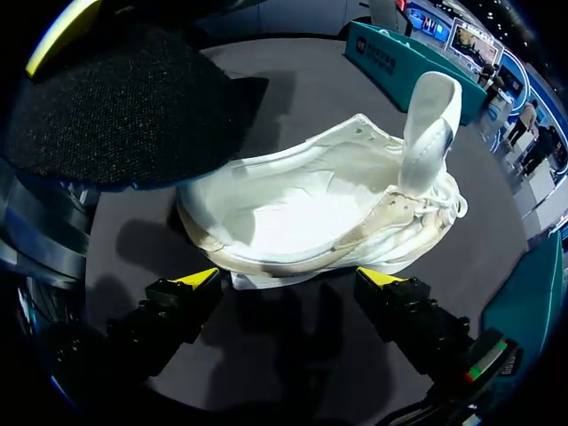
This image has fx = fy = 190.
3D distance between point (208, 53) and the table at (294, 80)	48.9 cm
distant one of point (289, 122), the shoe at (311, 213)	Point (289, 122)
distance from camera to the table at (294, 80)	35.2 cm
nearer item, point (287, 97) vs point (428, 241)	Point (428, 241)
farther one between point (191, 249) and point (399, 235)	Point (191, 249)
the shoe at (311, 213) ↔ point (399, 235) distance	8.6 cm
